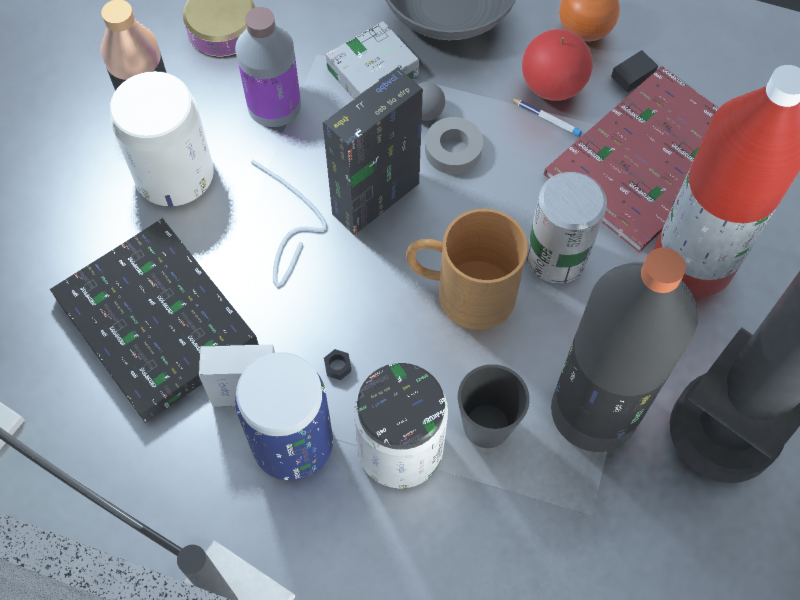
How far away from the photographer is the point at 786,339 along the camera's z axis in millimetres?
724

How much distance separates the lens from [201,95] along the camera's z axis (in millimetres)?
1239

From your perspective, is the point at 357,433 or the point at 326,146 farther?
the point at 326,146

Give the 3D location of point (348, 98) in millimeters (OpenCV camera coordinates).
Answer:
(-60, -233, 1238)

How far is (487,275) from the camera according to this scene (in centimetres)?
113.3

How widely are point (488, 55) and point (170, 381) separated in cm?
53.9

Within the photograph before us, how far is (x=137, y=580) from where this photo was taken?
1.709ft

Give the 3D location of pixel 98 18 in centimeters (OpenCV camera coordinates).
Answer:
(-36.3, -33.9, 128.8)

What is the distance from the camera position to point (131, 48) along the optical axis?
1089 millimetres

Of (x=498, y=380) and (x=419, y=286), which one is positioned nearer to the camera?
(x=498, y=380)

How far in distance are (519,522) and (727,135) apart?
0.41 metres

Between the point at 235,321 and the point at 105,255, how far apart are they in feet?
0.53

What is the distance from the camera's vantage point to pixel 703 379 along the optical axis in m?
0.94

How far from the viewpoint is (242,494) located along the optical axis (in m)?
1.03

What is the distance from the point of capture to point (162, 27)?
128.3 centimetres

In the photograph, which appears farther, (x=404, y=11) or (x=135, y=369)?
(x=404, y=11)

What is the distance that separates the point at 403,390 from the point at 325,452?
0.408 ft
